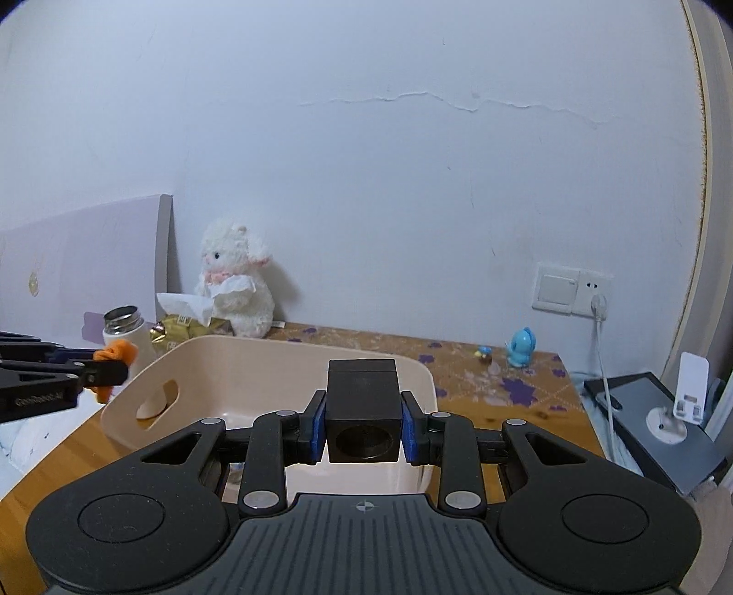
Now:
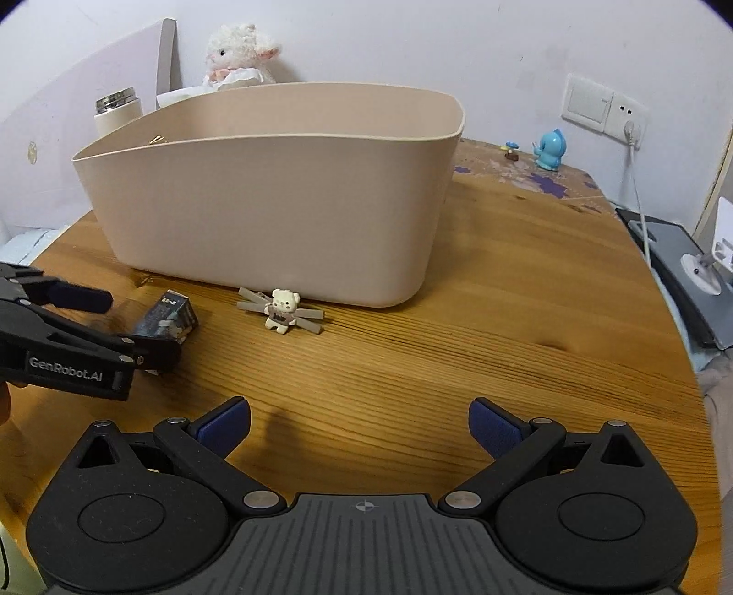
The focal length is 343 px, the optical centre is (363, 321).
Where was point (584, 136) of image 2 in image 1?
[553, 320]
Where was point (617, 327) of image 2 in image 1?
hidden
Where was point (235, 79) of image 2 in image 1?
[230, 289]
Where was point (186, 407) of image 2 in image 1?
out of view
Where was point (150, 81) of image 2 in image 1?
[148, 267]
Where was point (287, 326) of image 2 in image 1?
hidden
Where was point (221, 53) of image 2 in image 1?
[215, 255]
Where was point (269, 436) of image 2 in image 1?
out of view
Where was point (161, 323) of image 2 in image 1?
hidden
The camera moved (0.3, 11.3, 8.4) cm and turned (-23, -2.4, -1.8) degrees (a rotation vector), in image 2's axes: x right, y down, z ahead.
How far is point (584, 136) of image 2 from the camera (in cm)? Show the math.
In image 1: (553, 320)
Lens distortion: too large to triangulate
Depth by eye ≈ 45.4 cm
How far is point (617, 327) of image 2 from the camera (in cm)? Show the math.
In image 1: hidden, so can't triangulate
Depth by eye ≈ 22.5 cm
